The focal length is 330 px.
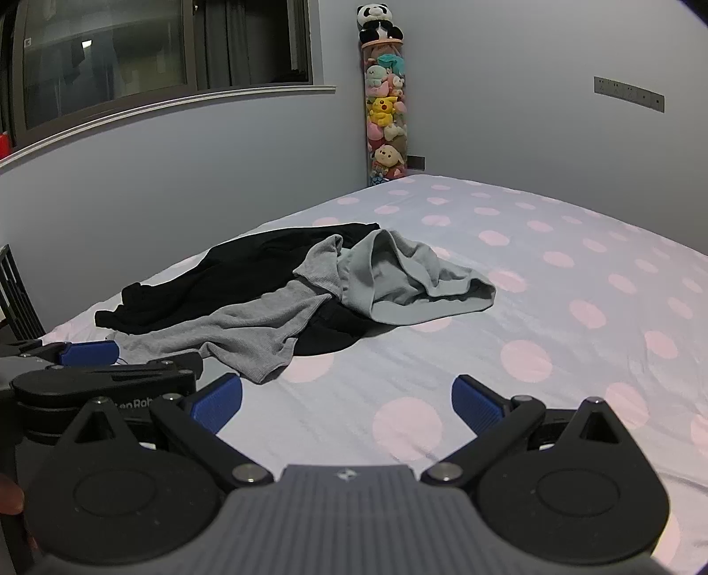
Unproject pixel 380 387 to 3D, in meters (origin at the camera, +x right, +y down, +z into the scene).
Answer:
(0.033, 0.093, 0.342)

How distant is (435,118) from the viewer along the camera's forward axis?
172.3 cm

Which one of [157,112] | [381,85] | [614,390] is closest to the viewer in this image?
[614,390]

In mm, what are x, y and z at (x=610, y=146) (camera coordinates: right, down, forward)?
(1294, -755, 1141)

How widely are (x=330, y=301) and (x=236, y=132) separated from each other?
1.26 meters

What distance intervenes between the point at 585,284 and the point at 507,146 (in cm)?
139.2

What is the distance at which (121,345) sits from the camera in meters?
0.41

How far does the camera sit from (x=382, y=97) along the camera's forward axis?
168.1cm

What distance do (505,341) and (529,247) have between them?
0.32 m

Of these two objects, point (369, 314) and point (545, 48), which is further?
point (545, 48)

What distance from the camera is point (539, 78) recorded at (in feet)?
4.03

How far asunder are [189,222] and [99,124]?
602mm

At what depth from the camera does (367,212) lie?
2.638ft

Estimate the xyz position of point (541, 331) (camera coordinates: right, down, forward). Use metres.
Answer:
(0.253, 0.043, 0.387)

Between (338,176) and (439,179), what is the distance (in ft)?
2.92

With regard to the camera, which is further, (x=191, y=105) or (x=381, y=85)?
(x=381, y=85)

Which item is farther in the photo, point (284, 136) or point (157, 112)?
point (284, 136)

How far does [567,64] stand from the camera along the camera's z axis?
108.4cm

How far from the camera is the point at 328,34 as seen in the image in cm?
144.0

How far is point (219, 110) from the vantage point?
3.981 feet

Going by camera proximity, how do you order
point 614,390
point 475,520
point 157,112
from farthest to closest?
point 157,112
point 614,390
point 475,520

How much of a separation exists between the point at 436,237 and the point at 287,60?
161.3 centimetres

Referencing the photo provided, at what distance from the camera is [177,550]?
0.03m
